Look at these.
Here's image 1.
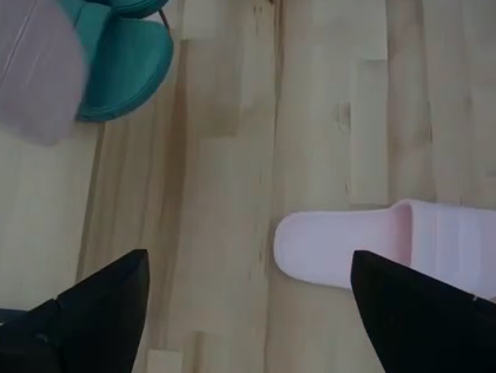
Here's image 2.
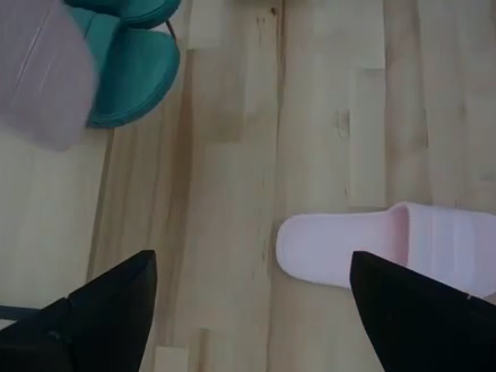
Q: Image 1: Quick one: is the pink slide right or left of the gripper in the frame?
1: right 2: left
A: 1
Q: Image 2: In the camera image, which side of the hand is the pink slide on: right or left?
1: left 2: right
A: 2
